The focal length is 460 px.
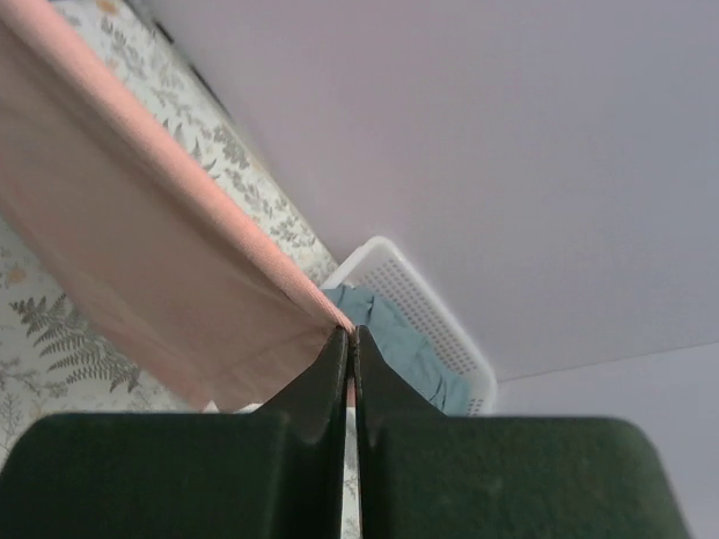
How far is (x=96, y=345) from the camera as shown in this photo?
51.4 centimetres

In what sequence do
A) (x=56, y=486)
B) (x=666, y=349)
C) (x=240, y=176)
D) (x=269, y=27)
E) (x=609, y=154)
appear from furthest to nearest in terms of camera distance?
1. (x=240, y=176)
2. (x=269, y=27)
3. (x=666, y=349)
4. (x=609, y=154)
5. (x=56, y=486)

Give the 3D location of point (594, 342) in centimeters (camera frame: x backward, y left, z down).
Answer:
(-65.4, -33.9, 10.6)

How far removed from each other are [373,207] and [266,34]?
29.7 cm

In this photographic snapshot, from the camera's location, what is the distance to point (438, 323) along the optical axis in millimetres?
767

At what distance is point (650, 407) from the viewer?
561 millimetres

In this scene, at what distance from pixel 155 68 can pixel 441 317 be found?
60.0cm

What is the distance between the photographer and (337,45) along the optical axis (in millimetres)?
614

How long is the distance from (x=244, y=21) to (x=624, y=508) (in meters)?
0.766

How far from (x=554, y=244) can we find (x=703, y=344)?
223 mm

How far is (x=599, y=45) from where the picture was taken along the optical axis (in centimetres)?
47.4

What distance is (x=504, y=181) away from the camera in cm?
59.7

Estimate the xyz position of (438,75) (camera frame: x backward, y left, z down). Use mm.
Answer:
(-569, -98, -242)

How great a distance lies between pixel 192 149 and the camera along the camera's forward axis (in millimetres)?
688

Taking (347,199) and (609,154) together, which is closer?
(609,154)

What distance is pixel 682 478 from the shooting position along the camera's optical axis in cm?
47.2

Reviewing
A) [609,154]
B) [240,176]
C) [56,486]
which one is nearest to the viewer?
[56,486]

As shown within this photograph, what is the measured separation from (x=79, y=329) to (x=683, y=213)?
69.8cm

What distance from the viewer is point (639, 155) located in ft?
1.662

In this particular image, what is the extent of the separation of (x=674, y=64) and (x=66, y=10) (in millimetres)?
767

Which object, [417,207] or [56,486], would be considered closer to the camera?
[56,486]

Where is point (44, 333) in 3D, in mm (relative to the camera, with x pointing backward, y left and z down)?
(-486, 343, 70)
